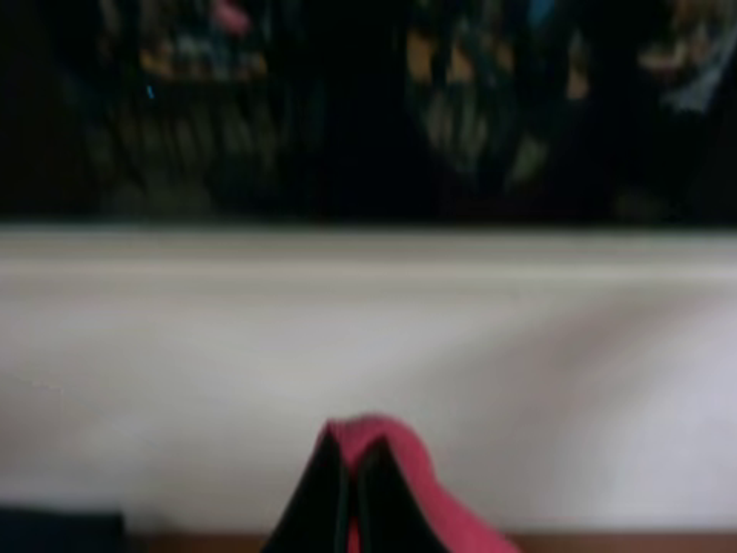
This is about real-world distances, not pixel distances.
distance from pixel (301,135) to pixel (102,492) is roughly 45.9 centimeters
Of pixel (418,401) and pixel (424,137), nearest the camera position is pixel (424,137).
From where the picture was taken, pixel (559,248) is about 40.5 centimeters away.
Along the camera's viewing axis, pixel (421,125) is 38.0 centimeters out.
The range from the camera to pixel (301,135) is 38.3 centimeters.
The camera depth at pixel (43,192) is 40.0 centimeters.
